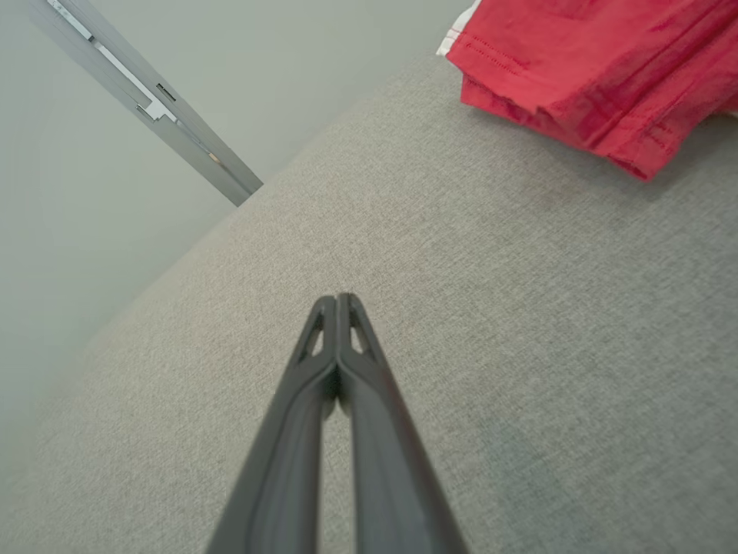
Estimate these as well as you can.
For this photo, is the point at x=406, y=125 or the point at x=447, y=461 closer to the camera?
The point at x=447, y=461.

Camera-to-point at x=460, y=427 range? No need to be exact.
16 centimetres.

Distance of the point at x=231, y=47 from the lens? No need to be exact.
60 centimetres.

